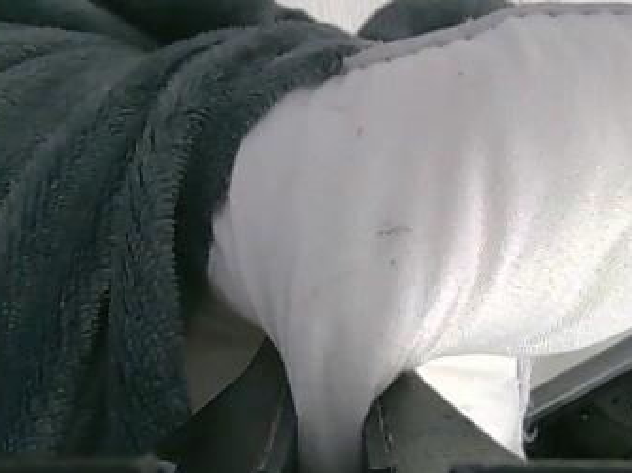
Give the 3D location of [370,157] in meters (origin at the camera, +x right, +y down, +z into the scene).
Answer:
(0.007, -0.011, 0.107)

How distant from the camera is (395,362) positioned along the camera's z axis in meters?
0.100

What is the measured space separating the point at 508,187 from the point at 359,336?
0.035 m

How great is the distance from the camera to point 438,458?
0.249 feet

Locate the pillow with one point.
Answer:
(565, 206)

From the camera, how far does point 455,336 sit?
112 mm

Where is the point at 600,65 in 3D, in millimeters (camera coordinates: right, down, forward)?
(48, -29, 125)

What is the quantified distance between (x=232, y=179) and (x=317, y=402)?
36 millimetres

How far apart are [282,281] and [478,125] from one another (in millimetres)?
39

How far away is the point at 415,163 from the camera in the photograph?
0.107m

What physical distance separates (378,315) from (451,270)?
14mm

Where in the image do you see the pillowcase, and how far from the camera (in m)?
(546,170), 0.116 m

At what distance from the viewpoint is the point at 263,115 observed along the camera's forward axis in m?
0.115

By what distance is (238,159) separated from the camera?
11.3 cm

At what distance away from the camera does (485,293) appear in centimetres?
11.3

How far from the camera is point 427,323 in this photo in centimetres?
10.3
